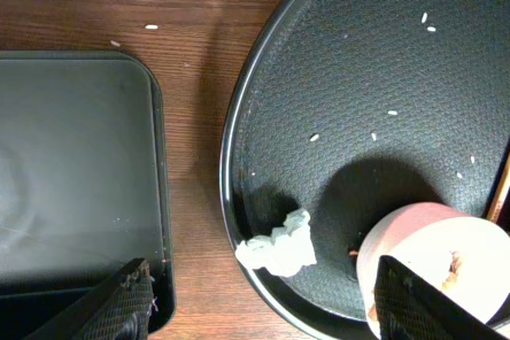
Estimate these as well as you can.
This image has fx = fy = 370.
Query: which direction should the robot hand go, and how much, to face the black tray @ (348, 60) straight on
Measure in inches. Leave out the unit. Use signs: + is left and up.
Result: -2.2, 0.6
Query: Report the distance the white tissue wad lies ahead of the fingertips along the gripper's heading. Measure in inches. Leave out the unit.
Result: 5.1
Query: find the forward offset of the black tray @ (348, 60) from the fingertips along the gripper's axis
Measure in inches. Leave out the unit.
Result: 6.9
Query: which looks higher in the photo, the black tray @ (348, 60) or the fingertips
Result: the black tray @ (348, 60)
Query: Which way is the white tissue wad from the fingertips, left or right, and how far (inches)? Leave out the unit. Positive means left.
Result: -0.4
